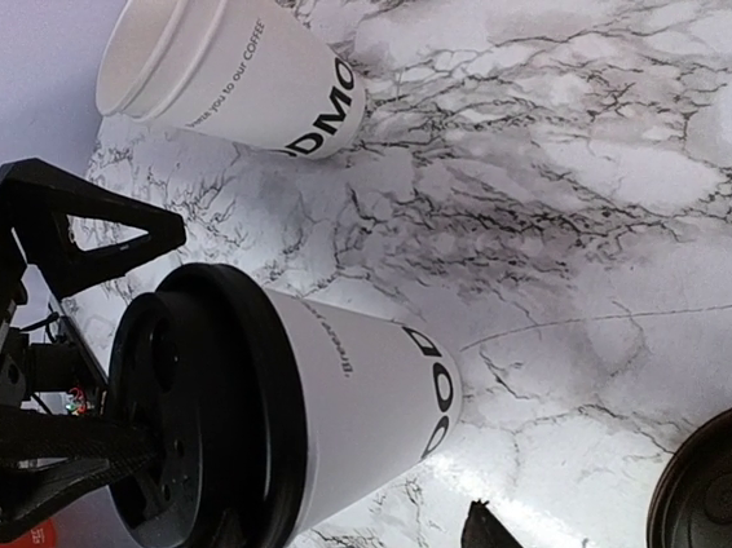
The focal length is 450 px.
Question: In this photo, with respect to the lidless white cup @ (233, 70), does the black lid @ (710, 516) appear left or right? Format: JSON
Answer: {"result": "right"}

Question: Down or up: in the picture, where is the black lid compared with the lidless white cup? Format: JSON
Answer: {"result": "down"}

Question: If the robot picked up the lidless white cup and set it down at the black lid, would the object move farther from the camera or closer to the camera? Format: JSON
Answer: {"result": "closer"}

